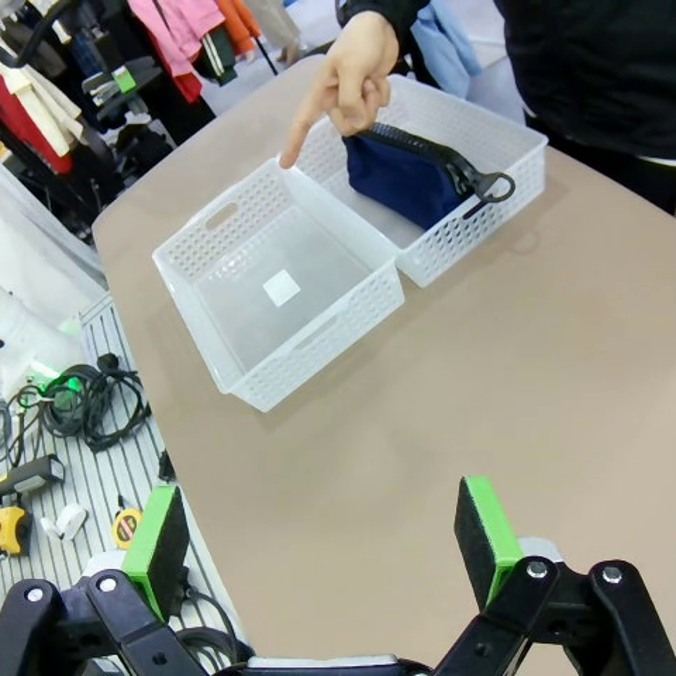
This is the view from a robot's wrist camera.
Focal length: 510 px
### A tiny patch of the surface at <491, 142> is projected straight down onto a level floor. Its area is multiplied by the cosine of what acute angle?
79 degrees

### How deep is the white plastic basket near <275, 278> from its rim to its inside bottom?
71 millimeters

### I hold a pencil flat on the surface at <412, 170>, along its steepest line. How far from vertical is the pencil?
14 degrees

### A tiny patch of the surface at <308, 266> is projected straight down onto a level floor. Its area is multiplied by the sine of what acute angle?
90 degrees

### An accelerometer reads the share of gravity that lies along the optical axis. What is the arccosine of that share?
40 degrees

